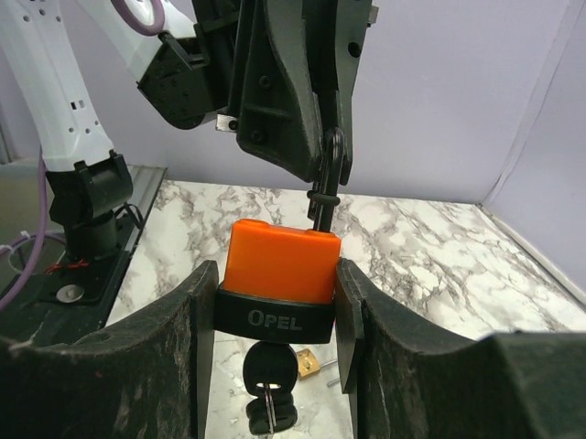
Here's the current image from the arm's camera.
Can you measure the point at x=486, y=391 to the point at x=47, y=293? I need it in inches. 20.2 in
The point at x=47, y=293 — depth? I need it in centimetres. 43.3 cm
